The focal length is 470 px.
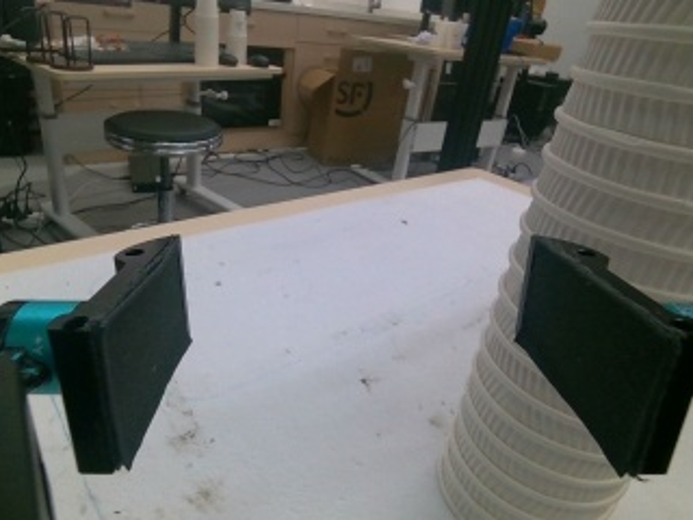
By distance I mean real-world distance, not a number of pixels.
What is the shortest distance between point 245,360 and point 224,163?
8.079ft

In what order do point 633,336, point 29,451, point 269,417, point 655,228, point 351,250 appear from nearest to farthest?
point 29,451 → point 633,336 → point 655,228 → point 269,417 → point 351,250

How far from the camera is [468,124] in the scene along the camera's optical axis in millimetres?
1525

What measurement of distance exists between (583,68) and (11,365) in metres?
0.18

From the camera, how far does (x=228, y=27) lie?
180.9 centimetres

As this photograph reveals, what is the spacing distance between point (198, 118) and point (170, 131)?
0.17m

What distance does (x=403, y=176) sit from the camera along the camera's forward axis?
2.53m

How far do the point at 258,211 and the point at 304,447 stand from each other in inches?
13.08

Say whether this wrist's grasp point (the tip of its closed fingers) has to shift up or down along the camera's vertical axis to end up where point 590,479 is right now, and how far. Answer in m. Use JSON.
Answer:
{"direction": "down", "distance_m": 0.081}

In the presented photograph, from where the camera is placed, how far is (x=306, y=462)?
25.3 cm

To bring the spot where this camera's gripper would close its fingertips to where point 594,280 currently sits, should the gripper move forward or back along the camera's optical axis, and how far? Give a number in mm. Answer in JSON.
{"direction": "back", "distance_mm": 29}

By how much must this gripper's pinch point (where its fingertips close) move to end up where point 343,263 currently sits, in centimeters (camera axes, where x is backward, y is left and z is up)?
(-34.5, 0.5, 0.4)

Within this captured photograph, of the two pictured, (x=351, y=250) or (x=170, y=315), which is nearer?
(x=170, y=315)

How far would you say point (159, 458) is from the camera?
0.24 meters

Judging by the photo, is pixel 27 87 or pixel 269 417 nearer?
pixel 269 417

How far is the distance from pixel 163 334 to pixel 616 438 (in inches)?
3.17

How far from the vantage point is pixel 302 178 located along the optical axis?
257.2 cm

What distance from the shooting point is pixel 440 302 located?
0.42m

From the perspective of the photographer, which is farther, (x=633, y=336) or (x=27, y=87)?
(x=27, y=87)

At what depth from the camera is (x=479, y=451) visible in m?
0.22

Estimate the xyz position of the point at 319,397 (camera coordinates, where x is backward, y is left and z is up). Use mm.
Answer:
(-297, 18, -87)

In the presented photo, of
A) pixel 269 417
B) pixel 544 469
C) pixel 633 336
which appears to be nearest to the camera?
pixel 633 336

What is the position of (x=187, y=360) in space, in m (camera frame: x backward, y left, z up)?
(-0.307, 0.107, -0.067)

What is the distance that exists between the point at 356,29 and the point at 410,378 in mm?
3112

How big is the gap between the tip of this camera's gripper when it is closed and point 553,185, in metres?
0.10

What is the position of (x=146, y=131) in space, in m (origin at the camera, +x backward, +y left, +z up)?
(-1.200, 0.529, 0.340)

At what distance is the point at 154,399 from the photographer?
84 millimetres
